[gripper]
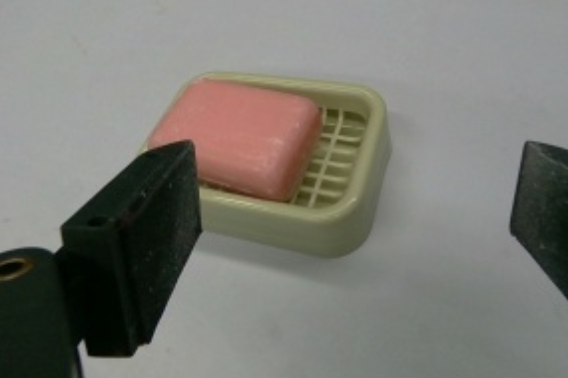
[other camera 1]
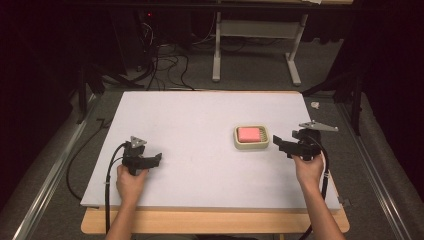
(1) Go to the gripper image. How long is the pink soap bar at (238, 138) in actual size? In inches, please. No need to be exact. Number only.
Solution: 3
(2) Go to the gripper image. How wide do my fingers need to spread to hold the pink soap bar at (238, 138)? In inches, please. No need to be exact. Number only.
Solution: 2
